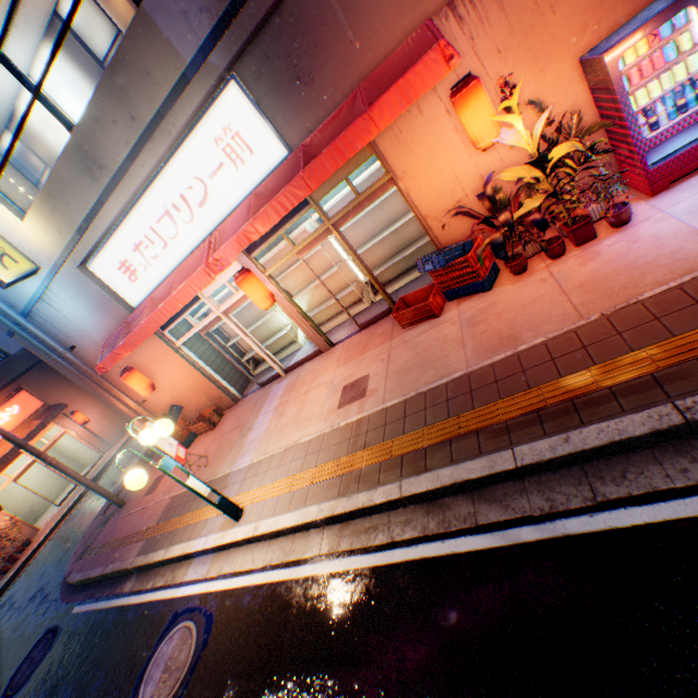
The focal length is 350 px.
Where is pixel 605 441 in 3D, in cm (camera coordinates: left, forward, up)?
(-228, 310, -82)

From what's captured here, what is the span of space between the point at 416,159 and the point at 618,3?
121 inches

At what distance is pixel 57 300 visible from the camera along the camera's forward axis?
945 cm

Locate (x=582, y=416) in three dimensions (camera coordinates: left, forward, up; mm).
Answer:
(-2281, 3402, -654)

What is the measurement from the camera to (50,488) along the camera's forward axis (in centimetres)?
1948

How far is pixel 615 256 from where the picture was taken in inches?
185

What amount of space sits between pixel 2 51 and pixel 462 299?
31.1 feet

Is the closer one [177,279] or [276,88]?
[276,88]

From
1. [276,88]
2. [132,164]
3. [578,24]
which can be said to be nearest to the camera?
[578,24]

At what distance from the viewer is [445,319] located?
6391 millimetres

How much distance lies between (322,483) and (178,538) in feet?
12.7

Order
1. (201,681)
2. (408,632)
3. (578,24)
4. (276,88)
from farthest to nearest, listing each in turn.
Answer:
1. (276,88)
2. (578,24)
3. (201,681)
4. (408,632)

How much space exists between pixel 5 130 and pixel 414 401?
10.9 metres

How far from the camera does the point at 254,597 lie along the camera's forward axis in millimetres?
4785

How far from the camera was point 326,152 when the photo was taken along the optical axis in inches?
210

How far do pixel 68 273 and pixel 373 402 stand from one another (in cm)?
854

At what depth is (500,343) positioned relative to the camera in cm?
495

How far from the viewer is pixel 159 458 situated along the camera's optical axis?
11969mm

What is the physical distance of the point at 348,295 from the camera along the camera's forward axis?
9.97 metres

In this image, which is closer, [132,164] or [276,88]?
[276,88]

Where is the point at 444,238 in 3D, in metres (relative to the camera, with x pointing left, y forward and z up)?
(-1.84, 6.75, 2.14)

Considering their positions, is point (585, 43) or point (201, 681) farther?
point (585, 43)

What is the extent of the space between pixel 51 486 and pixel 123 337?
17264 mm
